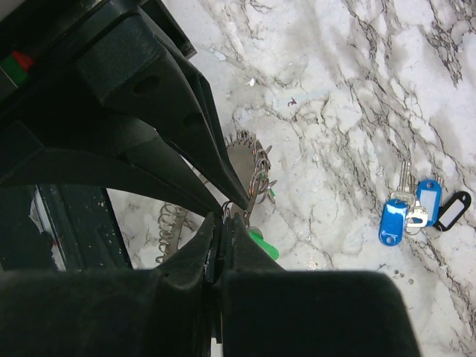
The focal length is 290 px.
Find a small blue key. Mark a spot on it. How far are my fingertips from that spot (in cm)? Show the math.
Where the fingertips would meet: at (228, 218), depth: about 14.9 cm
Small blue key: at (396, 208), depth: about 29.4 cm
Ahead = object depth - fingertip depth = 29.4 - 14.9 = 14.5 cm
Right of the fingertips: about 16.4 cm
Down from the fingertips: about 0.9 cm
Straight-line distance = sqrt(ahead^2 + right^2 + down^2) = sqrt(14.5^2 + 16.4^2 + 0.9^2) = 21.9 cm
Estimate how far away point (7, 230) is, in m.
0.297
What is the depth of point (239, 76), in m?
0.295
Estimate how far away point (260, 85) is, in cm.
29.5
